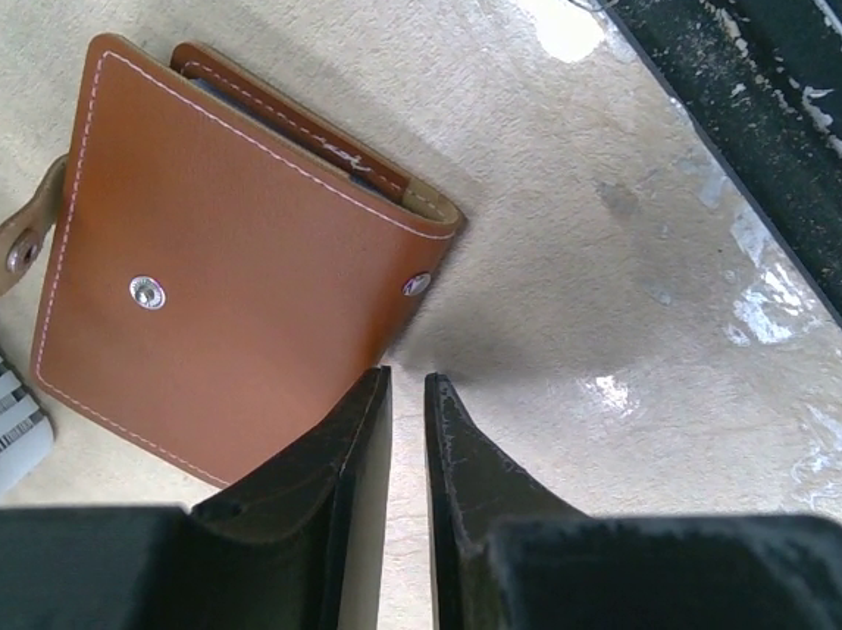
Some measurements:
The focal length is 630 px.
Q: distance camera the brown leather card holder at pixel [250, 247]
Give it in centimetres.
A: 13.4
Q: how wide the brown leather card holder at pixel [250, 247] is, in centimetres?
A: 8.4
